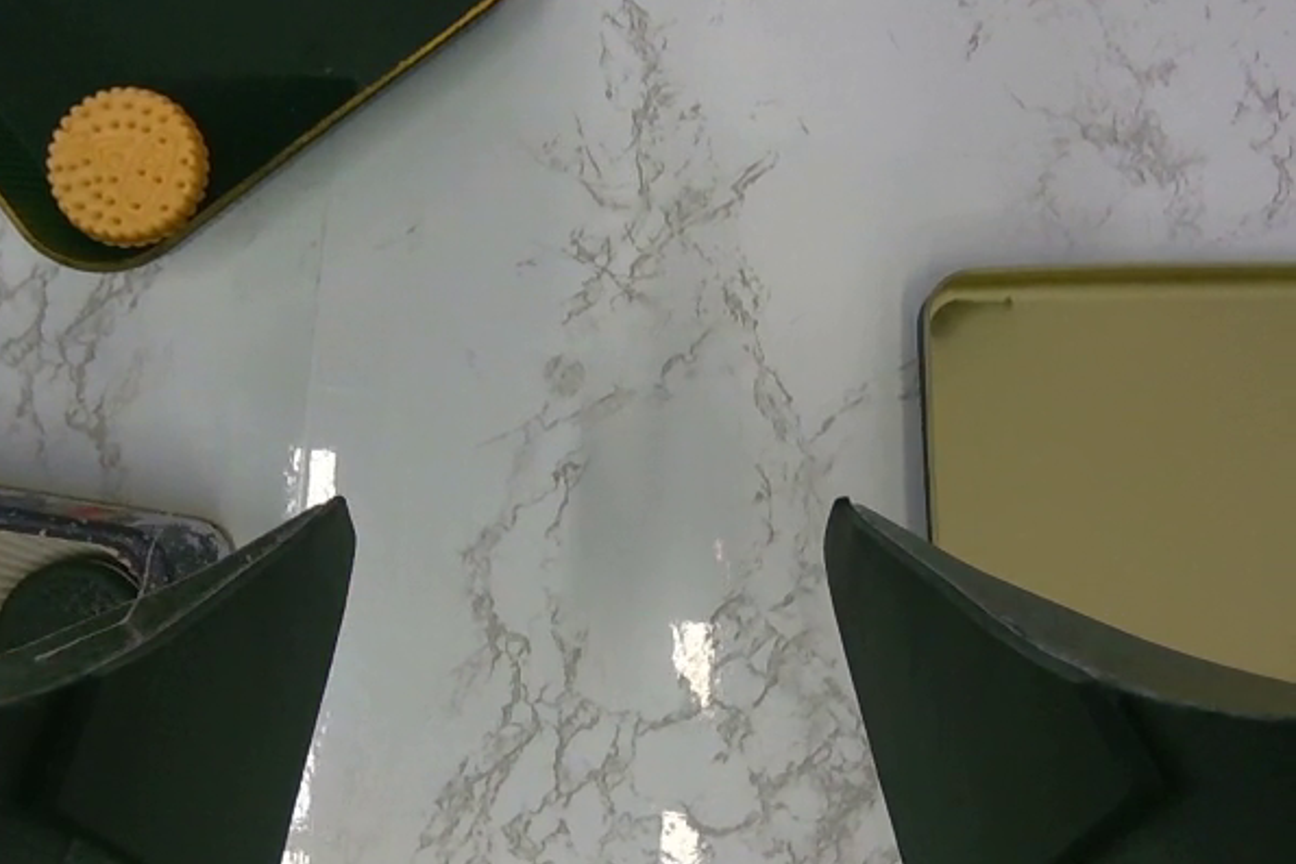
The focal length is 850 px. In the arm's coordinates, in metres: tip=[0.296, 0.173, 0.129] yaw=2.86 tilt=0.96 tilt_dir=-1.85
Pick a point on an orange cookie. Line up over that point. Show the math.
Orange cookie: pixel (127, 155)
Spot straight below the gripper: (591, 511)
Error right in the picture ≈ -0.140 m
Error up in the picture ≈ 0.109 m
Picture right, in the arm's axes = (cos(yaw), sin(yaw)) = (cos(2.86), sin(2.86)) = (-0.961, 0.278)
Picture up, in the arm's axes = (-sin(yaw), cos(yaw)) = (-0.278, -0.961)
Move = error right · picture right + error up · picture up = -0.140 · (-0.961, 0.278) + 0.109 · (-0.278, -0.961) = (0.104, -0.144) m
New position = tip + move = (0.296, 0.173) + (0.104, -0.144) = (0.400, 0.029) m
Distance to move = √(0.104² + (-0.144)²) = 0.178 m
Lined up before moving (within 0.02 m)? 0.178 ≥ 0.02, so no
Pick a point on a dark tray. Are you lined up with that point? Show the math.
Dark tray: pixel (266, 5)
Spot straight below the gripper: (591, 511)
Error right in the picture ≈ -0.103 m
Error up in the picture ≈ 0.164 m
Picture right, in the arm's axes = (cos(yaw), sin(yaw)) = (cos(2.86), sin(2.86)) = (-0.961, 0.278)
Picture up, in the arm's axes = (-sin(yaw), cos(yaw)) = (-0.278, -0.961)
Move = error right · picture right + error up · picture up = -0.103 · (-0.961, 0.278) + 0.164 · (-0.278, -0.961) = (0.053, -0.186) m
New position = tip + move = (0.296, 0.173) + (0.053, -0.186) = (0.349, -0.013) m
Distance to move = √(0.053² + (-0.186)²) = 0.193 m
Lined up (within 0.02 m)? 0.193 ≥ 0.02, so no
